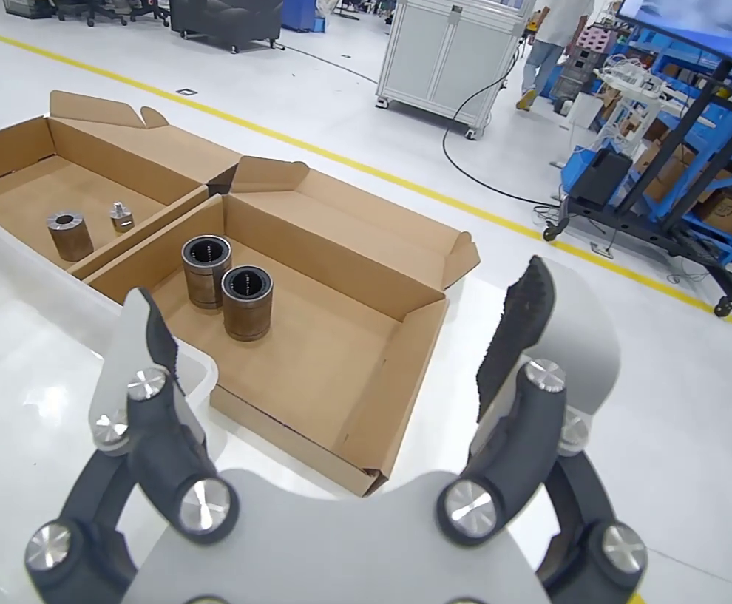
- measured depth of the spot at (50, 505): 272 millimeters
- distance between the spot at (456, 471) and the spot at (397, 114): 3122 millimeters
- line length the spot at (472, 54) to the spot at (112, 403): 3231 millimeters
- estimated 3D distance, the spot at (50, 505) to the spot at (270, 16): 4603 millimeters
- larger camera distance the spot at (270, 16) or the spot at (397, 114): The spot at (270, 16)
